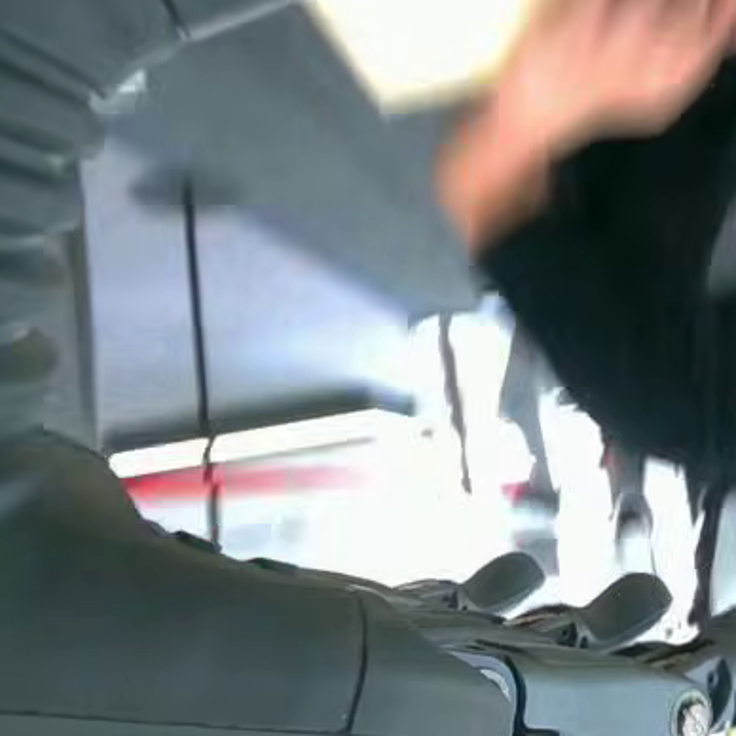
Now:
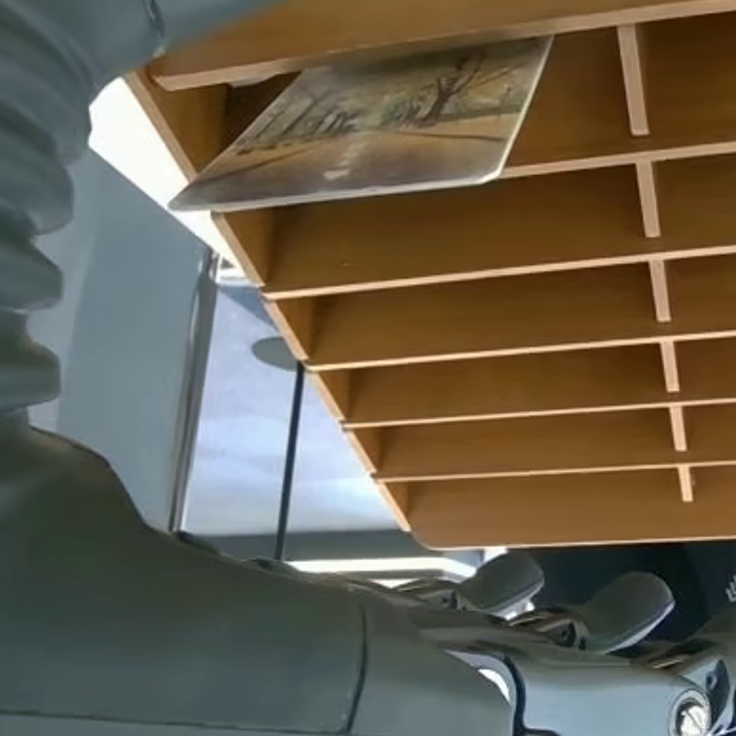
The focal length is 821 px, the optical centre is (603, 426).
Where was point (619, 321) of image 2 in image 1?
out of view
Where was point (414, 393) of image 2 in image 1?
out of view
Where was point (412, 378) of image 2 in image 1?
out of view
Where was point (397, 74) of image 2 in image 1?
out of view
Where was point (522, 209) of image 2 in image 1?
out of view
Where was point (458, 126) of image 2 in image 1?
out of view
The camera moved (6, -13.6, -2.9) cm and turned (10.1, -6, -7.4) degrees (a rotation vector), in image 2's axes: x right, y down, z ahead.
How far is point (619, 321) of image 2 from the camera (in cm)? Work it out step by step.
Match in image 1: out of view, so can't triangulate
Estimated depth: about 20.5 cm
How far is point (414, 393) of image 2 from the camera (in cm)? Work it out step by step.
Match in image 1: out of view, so can't triangulate
Estimated depth: about 23.6 cm
